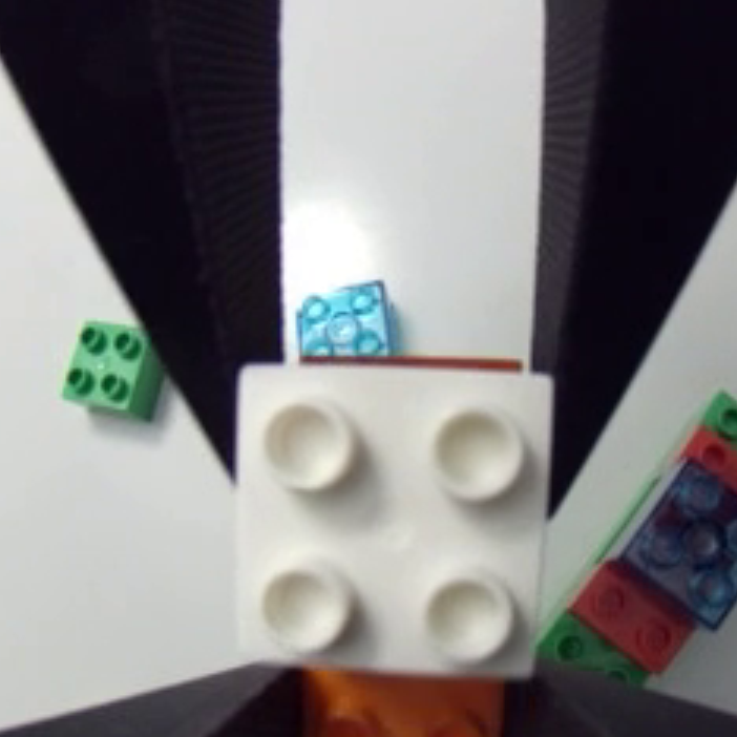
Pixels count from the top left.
**Scanning the photo from top to bottom, do you reach the small green brick at pixel 105,366 before the white brick at pixel 388,524?**
Yes

**Which of the small green brick at pixel 105,366 or the white brick at pixel 388,524 sits with a smaller gap to the image's upper border?**
The small green brick

**Project the centers of the white brick at pixel 388,524 and the small green brick at pixel 105,366 onto the image's horizontal axis. Which end of the resulting interval, right or left, comes from the small green brick at pixel 105,366?**
Left

